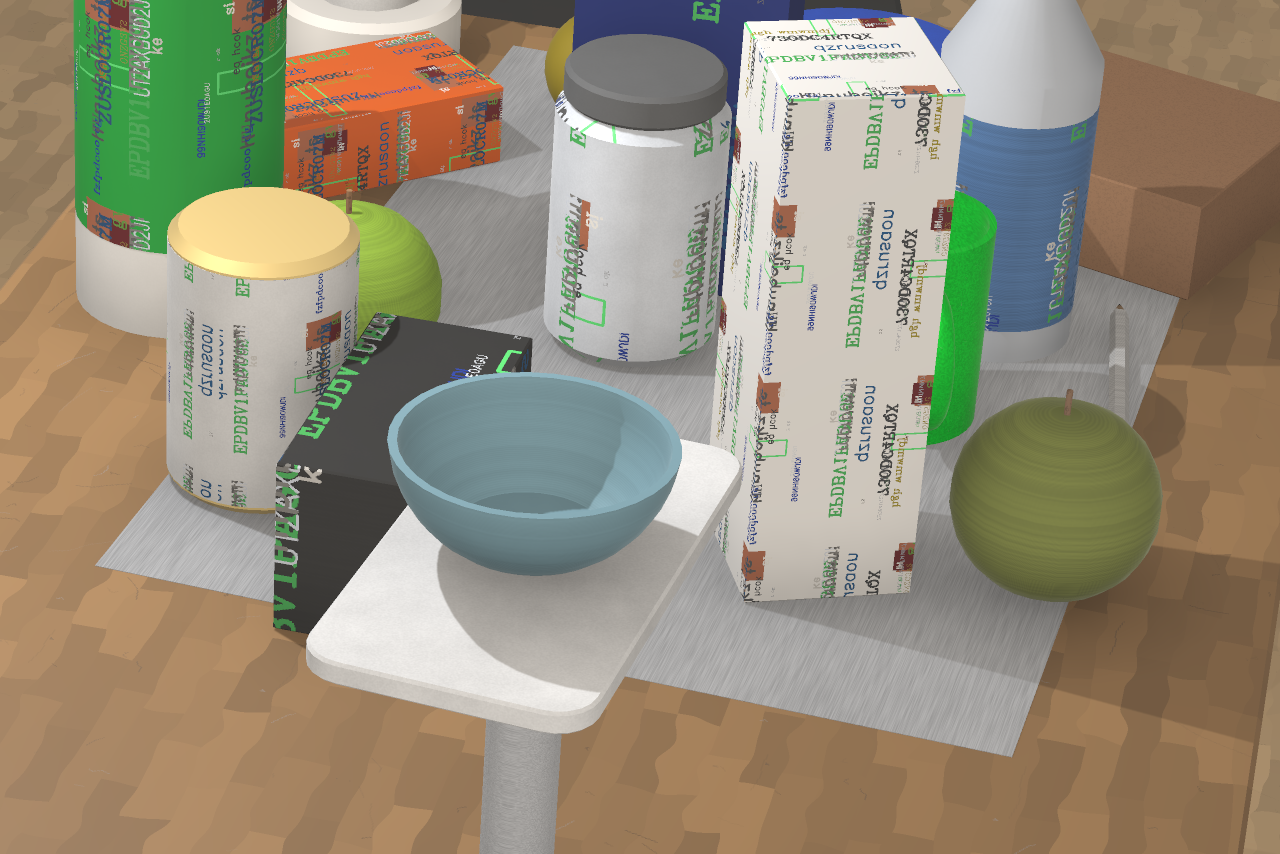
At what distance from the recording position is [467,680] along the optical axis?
115.9cm

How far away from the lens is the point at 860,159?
1405mm

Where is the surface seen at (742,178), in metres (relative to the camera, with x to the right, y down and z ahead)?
(0.038, -0.093, 1.460)

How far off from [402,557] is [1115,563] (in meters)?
0.361

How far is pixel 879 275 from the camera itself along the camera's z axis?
1430 mm

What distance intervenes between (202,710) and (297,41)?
0.550 meters

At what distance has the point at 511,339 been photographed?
151.3cm

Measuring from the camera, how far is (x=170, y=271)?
1496 millimetres

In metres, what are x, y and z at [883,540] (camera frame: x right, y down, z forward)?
(0.093, 0.043, 1.489)

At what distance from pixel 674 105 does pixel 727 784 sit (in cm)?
32.9

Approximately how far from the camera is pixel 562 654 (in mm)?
1175

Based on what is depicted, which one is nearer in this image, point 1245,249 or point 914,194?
point 914,194

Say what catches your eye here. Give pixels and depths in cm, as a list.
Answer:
- jar [637, 200]: 160.4 cm
- can [252, 334]: 148.2 cm

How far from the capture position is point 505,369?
149.1 cm

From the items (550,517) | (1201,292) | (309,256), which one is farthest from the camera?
(1201,292)

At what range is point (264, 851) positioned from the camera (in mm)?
1332

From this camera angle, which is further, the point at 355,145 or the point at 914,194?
the point at 355,145

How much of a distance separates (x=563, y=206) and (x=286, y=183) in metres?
0.183
